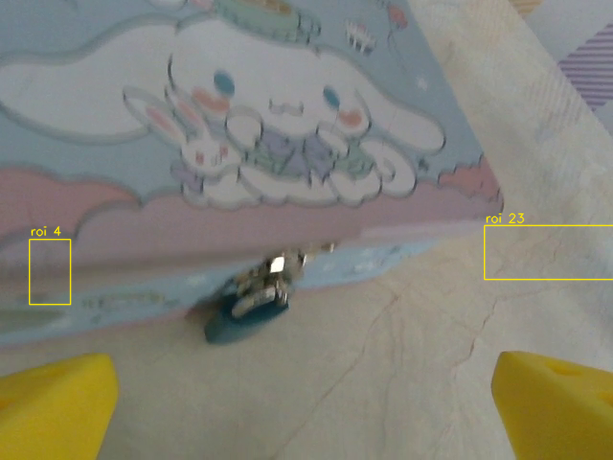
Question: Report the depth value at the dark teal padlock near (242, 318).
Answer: 5.0 in

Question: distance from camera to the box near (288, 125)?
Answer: 4.0 in

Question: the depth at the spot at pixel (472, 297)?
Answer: 8.7 in

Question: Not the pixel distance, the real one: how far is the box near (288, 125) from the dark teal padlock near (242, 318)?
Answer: 2.6 in

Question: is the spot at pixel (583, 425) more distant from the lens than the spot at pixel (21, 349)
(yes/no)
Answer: no

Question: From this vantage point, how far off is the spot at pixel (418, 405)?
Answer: 6.8 in

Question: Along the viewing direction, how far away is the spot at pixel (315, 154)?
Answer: 4.0 in

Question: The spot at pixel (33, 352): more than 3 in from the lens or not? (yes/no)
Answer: yes

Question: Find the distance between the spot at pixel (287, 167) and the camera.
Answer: 3.8 in

